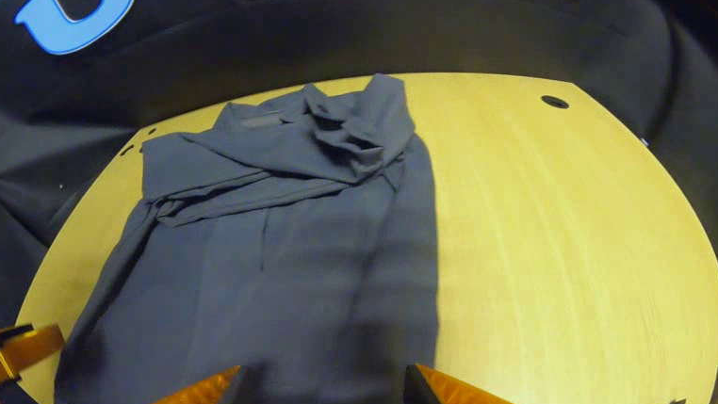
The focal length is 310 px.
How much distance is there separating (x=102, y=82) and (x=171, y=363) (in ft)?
2.241

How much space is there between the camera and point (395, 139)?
0.355 meters

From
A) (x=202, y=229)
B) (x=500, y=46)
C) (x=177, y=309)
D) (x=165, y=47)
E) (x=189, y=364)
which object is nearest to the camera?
(x=189, y=364)

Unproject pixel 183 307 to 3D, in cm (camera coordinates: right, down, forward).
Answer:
(-17.3, 11.4, 24.4)

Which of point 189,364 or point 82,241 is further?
point 82,241

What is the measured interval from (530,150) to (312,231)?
31.5 cm

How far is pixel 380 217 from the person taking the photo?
0.974 feet

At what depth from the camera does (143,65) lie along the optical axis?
0.453m

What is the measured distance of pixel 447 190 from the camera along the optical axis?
1.068ft

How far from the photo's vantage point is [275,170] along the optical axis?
1.186 feet

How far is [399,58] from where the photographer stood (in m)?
0.547

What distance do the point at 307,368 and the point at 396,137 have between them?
29.7 centimetres

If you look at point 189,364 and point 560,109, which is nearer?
point 189,364

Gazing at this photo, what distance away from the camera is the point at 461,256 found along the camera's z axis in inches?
10.24

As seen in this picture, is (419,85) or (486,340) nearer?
(486,340)

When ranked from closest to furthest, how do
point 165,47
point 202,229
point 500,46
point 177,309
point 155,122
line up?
point 177,309 < point 202,229 < point 165,47 < point 500,46 < point 155,122

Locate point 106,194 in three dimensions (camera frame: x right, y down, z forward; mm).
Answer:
(-493, -41, 446)

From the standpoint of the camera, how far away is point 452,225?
288 millimetres

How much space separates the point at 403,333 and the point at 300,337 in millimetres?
82

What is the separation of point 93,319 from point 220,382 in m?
0.265

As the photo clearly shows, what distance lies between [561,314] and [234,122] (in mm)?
558

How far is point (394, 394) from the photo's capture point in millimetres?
164

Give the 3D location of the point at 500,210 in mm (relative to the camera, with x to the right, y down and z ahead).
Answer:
(150, 5, 295)
